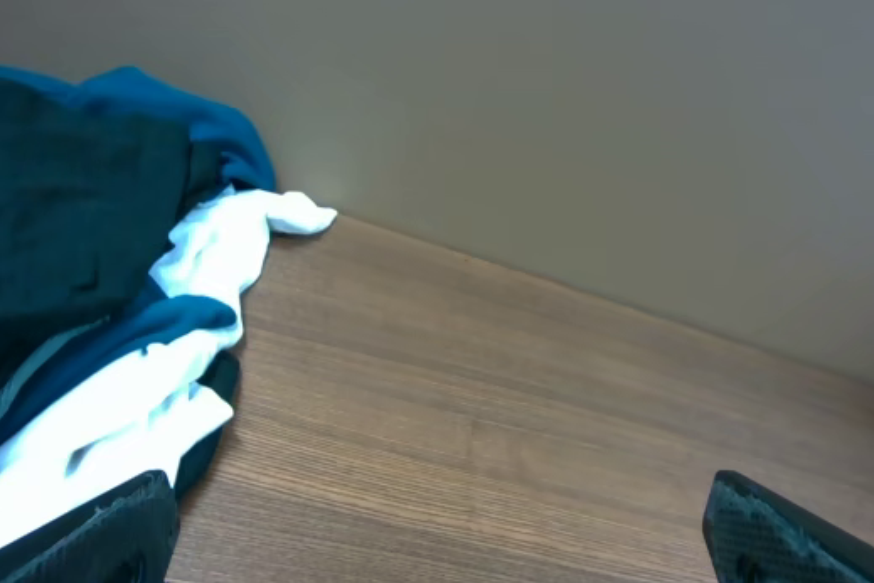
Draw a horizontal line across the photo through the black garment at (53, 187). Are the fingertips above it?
no
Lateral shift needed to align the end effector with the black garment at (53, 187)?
25.1 centimeters left
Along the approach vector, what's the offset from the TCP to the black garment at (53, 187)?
27.1 centimeters
